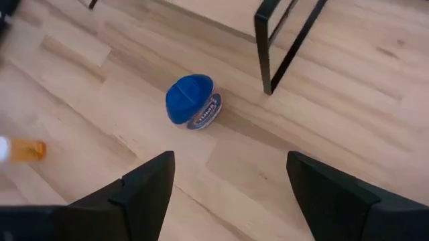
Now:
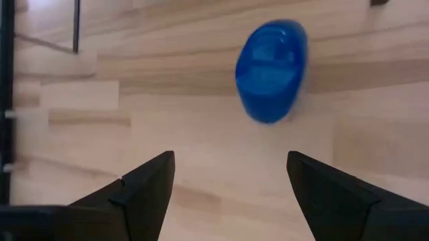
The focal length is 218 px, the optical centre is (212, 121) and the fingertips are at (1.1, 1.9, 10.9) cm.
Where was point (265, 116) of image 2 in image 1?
[175, 119]
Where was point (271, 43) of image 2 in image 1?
[188, 85]
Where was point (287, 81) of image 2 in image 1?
[188, 107]
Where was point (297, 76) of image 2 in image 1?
[193, 108]
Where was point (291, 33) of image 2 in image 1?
[200, 87]
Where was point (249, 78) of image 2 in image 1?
[171, 96]
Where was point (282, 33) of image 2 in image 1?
[196, 84]
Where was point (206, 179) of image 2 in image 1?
[134, 141]
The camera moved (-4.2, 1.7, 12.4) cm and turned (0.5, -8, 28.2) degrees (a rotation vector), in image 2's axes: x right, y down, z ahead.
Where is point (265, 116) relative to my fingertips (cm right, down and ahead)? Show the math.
Same point in image 1: (175, 119)
Lens distortion: small
Corrected for the turn = (175, 119) rotated by (-0.5, 8, -28.2) degrees = (208, 131)
Shift in x = 208 - 265 = -57 px
Pixels from centre = 208 - 212 = -4 px
Depth = (focal length * move right - pixels from centre * move ahead) / shift = (218 * (-4.2) - (-4) * 12.4) / (-57) = (-915.6 - (-49.6)) / (-57) = -866 / (-57) = 15.2 cm
Right of the camera = (x - centre x) * depth / focal length = (265 - 212) * 15.2 / 218 = 3.7 cm
Down from the camera = (y - centre y) * depth / focal length = (116 - 121) * 15.2 / 218 = -0.3 cm
Offset = (right, down, depth) - fingertips = (3.7, -0.3, 15.2) - (1.1, 1.9, 10.9) = (2.6, -2.2, 4.3) cm
If I closed now, would that point be between the fingertips? no
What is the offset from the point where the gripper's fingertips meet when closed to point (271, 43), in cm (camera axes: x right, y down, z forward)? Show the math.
Same point in image 1: (188, 85)
Lens distortion: small
Corrected for the turn = (188, 85) rotated by (-0.5, 8, -28.2) degrees = (204, 95)
Shift in x = 204 - 271 = -67 px
Pixels from centre = 204 - 212 = -8 px
Depth = (focal length * move right - pixels from centre * move ahead) / shift = (218 * (-4.2) - (-8) * 12.4) / (-67) = (-915.6 - (-99.2)) / (-67) = -816.4 / (-67) = 12.2 cm
Right of the camera = (x - centre x) * depth / focal length = (271 - 212) * 12.2 / 218 = 3.3 cm
Down from the camera = (y - centre y) * depth / focal length = (43 - 121) * 12.2 / 218 = -4.4 cm
Offset = (right, down, depth) - fingertips = (3.3, -4.4, 12.2) - (1.1, 1.9, 10.9) = (2.2, -6.3, 1.3) cm
If I closed now, would that point be between the fingertips? no
